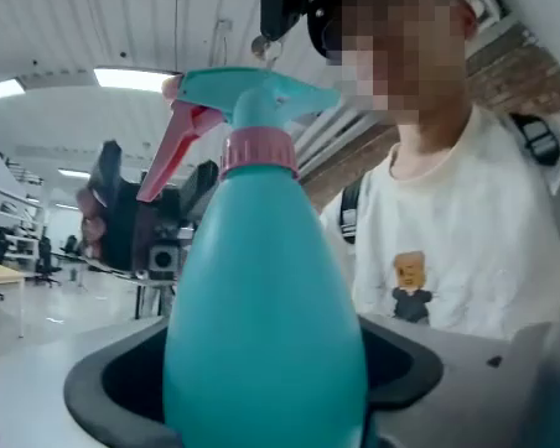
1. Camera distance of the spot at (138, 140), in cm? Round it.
roughly 231cm
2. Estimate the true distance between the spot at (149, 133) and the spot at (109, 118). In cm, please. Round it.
roughly 61cm
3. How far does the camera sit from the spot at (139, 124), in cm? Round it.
roughly 198cm
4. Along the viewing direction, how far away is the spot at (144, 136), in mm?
roughly 2259mm
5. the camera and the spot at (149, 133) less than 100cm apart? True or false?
false
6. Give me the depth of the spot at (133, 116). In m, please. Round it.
roughly 1.82m
